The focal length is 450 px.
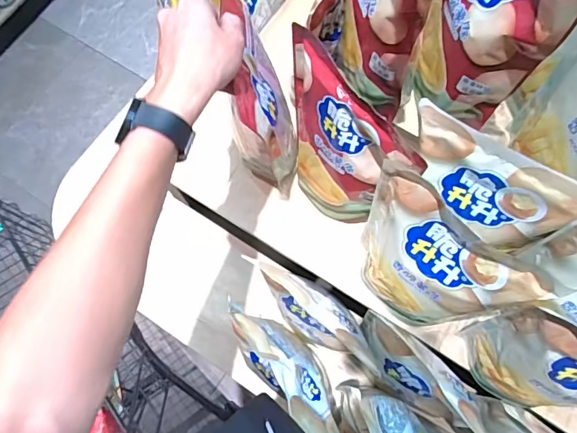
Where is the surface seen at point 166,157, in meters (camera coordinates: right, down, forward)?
(-0.091, -0.044, 0.337)

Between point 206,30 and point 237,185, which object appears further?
point 237,185

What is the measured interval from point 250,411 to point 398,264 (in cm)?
23.6

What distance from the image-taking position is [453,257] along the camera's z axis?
459mm

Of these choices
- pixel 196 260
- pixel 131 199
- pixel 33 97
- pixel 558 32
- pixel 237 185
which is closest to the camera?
pixel 131 199

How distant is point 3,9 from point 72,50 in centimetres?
29.3

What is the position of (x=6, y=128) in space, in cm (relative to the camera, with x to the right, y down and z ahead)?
(-111.0, -34.6, 176.2)

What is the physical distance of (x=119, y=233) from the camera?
1.000 ft

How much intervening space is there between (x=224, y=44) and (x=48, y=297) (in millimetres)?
240

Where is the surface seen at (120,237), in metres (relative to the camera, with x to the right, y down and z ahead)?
(-0.114, 0.014, 0.305)

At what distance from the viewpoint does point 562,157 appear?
438 mm

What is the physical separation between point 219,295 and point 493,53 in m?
0.570

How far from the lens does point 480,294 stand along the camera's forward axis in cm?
45.3

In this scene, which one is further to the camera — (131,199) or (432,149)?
(432,149)

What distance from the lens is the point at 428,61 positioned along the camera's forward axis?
0.521 m

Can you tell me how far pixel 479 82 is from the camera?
0.454m

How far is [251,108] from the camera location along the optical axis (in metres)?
0.435

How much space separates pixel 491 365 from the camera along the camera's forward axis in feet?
1.802

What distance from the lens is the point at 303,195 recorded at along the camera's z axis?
2.298 feet

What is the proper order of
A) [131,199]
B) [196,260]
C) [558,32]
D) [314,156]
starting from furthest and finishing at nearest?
[196,260] → [314,156] → [558,32] → [131,199]

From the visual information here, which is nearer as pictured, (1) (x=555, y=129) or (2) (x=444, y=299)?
(1) (x=555, y=129)

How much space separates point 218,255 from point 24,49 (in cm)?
163.7

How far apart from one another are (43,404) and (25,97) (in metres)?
1.898
